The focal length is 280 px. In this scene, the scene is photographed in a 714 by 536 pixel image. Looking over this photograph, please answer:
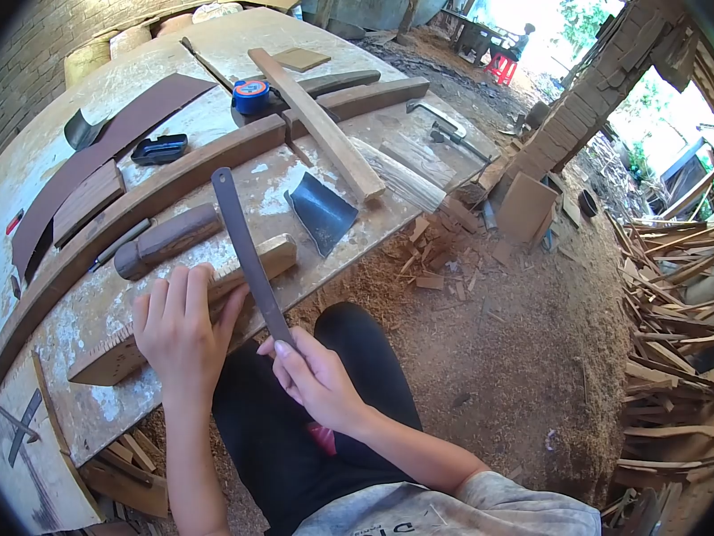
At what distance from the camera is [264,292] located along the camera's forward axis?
253 mm

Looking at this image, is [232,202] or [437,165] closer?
[232,202]

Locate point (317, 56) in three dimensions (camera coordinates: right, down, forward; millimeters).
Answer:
(-109, -557, 562)

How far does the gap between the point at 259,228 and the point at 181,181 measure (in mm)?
140

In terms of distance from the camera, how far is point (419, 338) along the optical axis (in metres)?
1.11

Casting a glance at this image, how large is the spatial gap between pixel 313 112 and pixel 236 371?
1.486 ft

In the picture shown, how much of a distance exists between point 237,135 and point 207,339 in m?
0.29

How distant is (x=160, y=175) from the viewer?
29.1 cm

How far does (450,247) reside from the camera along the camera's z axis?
1282 mm

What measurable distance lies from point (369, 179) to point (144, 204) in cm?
31.7

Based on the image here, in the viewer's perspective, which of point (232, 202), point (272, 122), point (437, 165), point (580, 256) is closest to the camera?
point (232, 202)

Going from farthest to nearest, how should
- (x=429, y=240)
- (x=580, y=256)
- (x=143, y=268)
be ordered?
(x=580, y=256) → (x=429, y=240) → (x=143, y=268)

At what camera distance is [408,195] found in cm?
40.5

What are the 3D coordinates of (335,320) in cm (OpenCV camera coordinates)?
(-4.1, 9.8, 50.6)

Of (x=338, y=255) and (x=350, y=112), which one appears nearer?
(x=338, y=255)

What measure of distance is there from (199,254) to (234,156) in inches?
6.11

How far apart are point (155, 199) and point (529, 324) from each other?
157.7 centimetres

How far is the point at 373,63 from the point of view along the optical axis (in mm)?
616

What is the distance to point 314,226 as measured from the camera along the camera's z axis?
0.36 meters

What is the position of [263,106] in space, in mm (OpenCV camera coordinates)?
(-153, -261, 371)

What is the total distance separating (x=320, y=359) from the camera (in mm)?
273

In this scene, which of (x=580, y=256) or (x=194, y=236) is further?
(x=580, y=256)

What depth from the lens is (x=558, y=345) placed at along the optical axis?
1.23m
